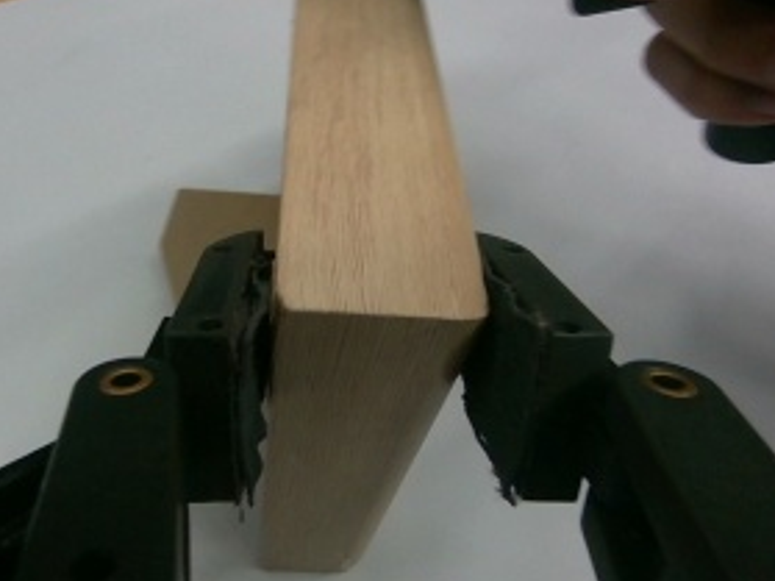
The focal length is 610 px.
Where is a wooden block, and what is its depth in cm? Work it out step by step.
Position in the image: (381, 290)
Edge pixels: (277, 249), (480, 261)
Span in pixels = sqrt((480 - 277)**2 + (261 - 249)**2) = 203 px
True span ~ 2.6 cm
Depth = focal length * true span / span in pixels = 610 * 2.6 / 203 = 7.8 cm
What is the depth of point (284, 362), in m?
0.080
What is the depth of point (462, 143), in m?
0.293
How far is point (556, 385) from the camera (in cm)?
6.7
